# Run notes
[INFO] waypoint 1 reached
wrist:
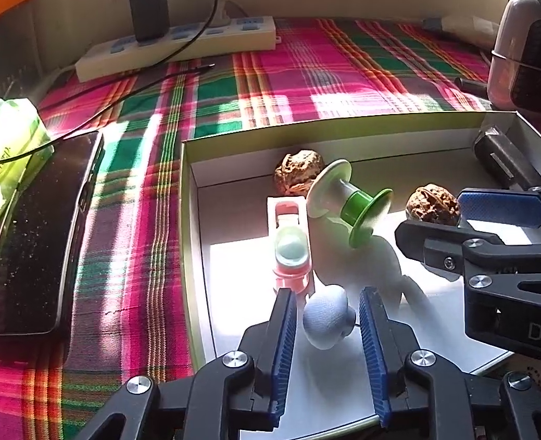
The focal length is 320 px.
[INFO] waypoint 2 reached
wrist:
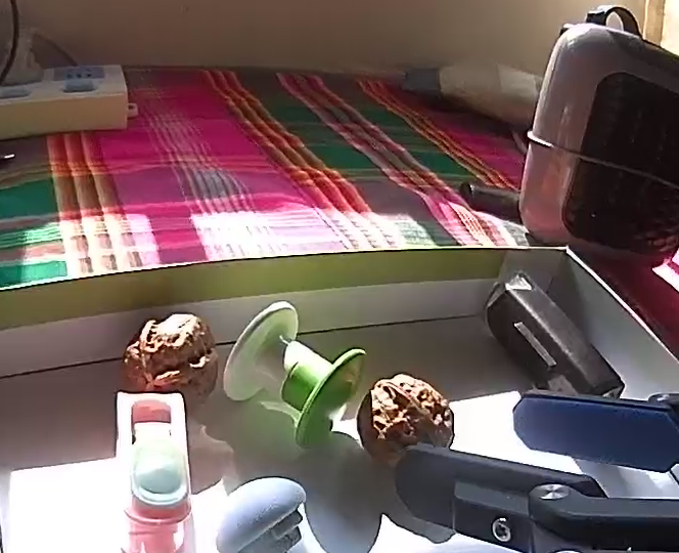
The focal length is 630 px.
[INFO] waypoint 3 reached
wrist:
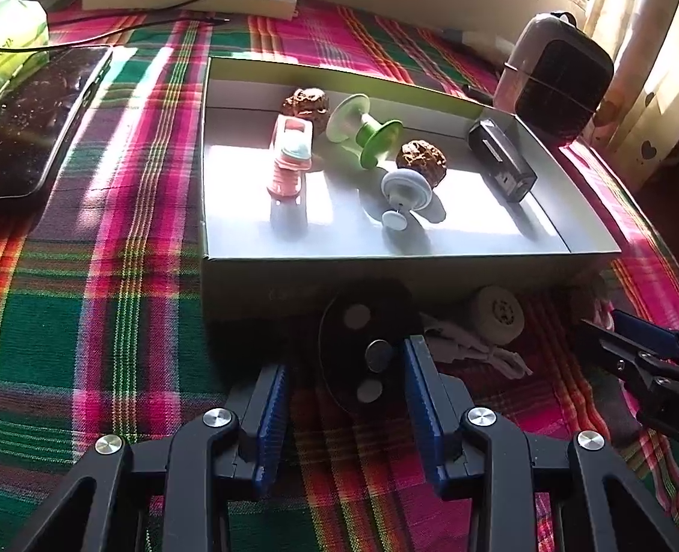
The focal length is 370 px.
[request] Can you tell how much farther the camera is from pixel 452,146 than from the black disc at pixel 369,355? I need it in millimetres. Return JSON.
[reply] {"answer_mm": 143}
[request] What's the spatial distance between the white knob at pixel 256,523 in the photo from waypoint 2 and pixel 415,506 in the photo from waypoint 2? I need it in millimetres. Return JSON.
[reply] {"answer_mm": 41}
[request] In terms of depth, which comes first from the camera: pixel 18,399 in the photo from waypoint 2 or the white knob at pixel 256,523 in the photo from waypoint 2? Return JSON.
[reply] {"answer": "white knob at pixel 256,523 in the photo from waypoint 2"}
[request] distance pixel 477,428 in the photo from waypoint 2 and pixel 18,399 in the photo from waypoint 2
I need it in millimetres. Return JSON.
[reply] {"answer_mm": 156}
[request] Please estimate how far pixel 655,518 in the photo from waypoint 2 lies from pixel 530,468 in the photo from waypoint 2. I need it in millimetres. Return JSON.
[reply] {"answer_mm": 36}
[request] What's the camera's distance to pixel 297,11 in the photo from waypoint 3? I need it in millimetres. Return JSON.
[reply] {"answer_mm": 377}
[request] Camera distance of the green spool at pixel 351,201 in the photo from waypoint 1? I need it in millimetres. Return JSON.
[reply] {"answer_mm": 146}
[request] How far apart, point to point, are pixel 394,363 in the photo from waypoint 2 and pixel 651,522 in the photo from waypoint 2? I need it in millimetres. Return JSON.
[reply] {"answer_mm": 141}
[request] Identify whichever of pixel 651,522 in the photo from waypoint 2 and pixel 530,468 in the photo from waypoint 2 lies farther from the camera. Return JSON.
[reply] {"answer": "pixel 530,468 in the photo from waypoint 2"}
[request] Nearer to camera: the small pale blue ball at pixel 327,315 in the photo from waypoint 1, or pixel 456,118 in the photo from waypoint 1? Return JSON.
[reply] {"answer": "small pale blue ball at pixel 327,315 in the photo from waypoint 1"}
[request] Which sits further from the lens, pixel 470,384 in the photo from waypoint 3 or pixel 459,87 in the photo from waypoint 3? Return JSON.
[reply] {"answer": "pixel 459,87 in the photo from waypoint 3"}
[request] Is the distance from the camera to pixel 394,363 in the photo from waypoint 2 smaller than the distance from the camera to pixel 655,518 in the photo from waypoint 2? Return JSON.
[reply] {"answer": false}
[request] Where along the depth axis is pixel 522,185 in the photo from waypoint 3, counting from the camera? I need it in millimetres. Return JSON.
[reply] {"answer_mm": 227}
